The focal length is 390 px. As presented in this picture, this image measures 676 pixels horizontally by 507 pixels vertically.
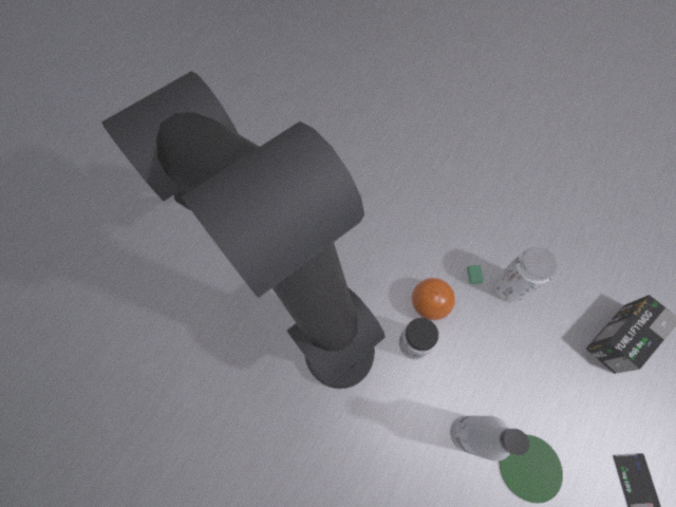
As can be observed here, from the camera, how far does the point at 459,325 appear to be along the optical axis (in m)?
0.765

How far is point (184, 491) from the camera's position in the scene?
67.3 centimetres

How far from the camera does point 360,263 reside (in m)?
0.824

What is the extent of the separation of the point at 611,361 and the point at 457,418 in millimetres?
298

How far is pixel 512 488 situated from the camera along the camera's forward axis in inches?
25.66

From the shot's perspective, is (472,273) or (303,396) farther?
(472,273)

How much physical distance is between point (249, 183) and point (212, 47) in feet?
3.354

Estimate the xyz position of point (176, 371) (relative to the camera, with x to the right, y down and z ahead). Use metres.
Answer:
(-0.313, 0.229, 0.753)

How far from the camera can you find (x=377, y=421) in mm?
704

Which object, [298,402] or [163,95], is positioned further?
[298,402]

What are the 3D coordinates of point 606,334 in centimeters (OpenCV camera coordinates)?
(49.1, 14.8, 70.8)

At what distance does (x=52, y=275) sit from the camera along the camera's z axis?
0.843 meters

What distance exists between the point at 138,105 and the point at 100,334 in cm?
57.3

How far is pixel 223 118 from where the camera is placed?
0.409 m

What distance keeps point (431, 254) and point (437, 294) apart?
13.6cm

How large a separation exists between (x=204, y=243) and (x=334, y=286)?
0.548 m

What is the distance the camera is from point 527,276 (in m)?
0.663

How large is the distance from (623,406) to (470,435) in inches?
13.55

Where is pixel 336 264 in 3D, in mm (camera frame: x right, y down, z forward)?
(-2, 11, 386)

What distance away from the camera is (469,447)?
587 mm

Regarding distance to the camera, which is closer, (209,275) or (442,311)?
(442,311)
